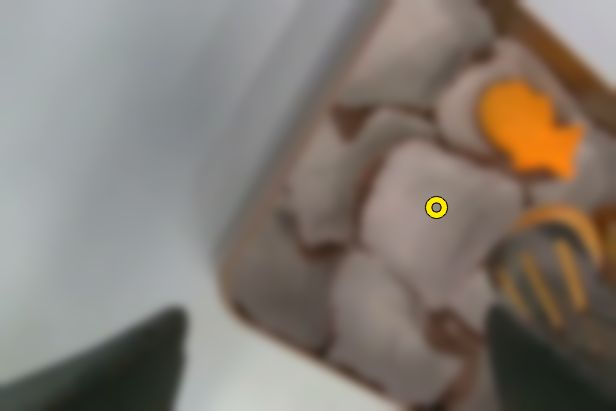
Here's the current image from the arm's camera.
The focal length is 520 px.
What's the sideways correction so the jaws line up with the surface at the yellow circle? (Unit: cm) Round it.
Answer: Something like 5 cm to the right.
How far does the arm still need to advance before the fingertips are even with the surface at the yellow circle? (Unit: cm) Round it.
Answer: 12 cm along the approach axis.
